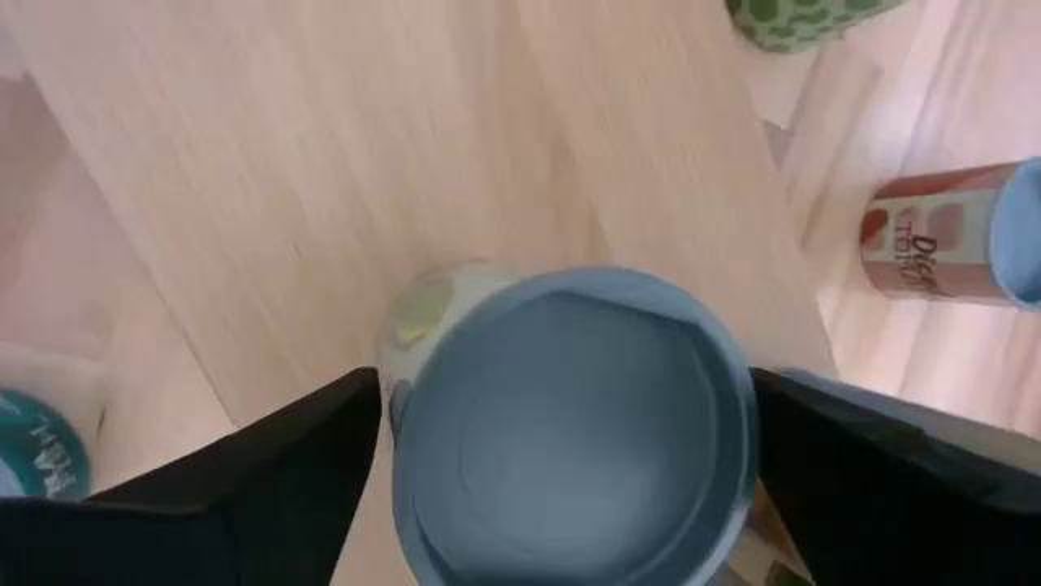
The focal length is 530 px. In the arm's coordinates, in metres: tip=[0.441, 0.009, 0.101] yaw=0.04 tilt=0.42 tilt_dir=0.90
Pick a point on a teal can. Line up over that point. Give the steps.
Teal can: at (44, 463)
Where the gripper would land: (568, 384)
Gap right in the picture ≈ -0.134 m
Gap up in the picture ≈ -0.034 m
Picture right, in the arm's axes = (cos(yaw), sin(yaw)) = (cos(0.04), sin(0.04)) = (0.999, 0.040)
Picture up, in the arm's axes = (-sin(yaw), cos(yaw)) = (-0.040, 0.999)
Move = gap right × picture right + gap up × picture up = -0.134 × (0.999, 0.040) + (-0.034) × (-0.040, 0.999) = (-0.133, -0.039) m
New position = tip + move = (0.441, 0.009) + (-0.133, -0.039) = (0.308, -0.030) m
Distance to move = √((-0.133)² + (-0.039)²) = 0.139 m
Lined up to begin with (within 0.02 m)? 0.139 ≥ 0.02, so no
